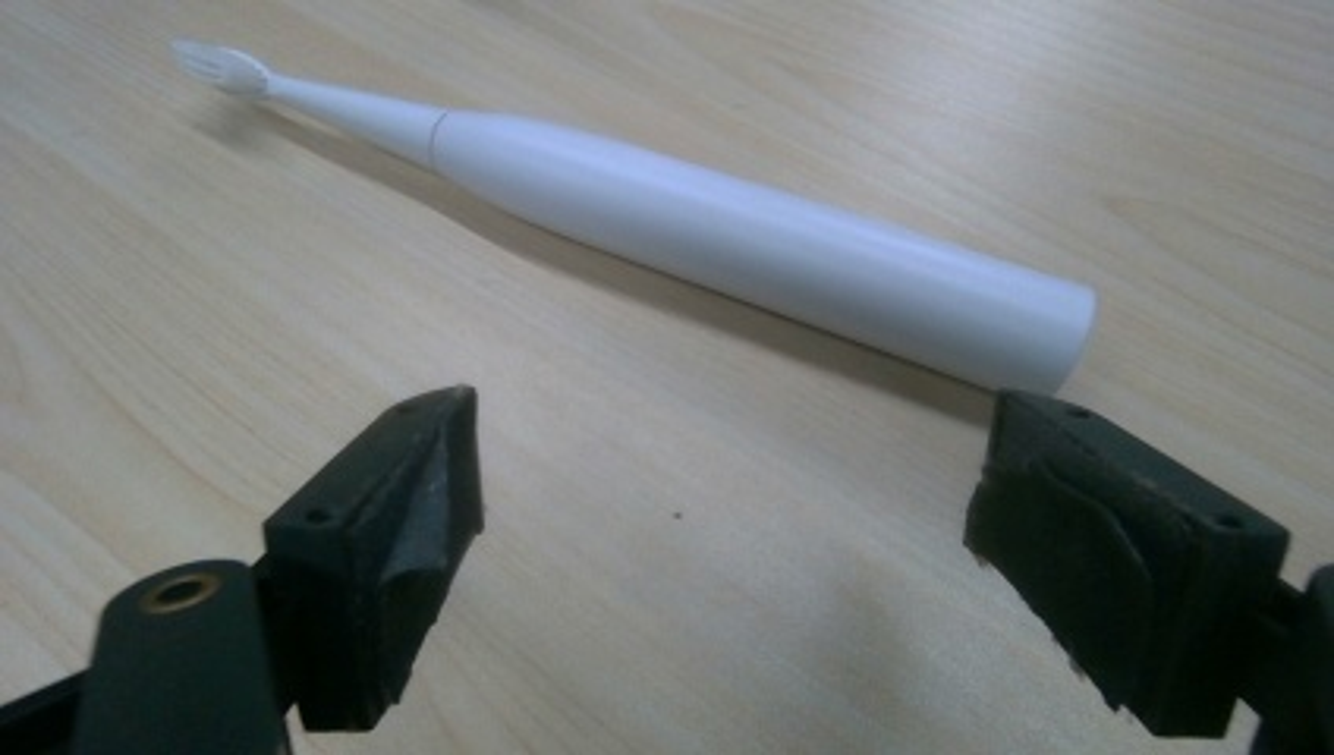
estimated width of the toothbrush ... 2.5cm
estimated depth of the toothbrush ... 13.8cm
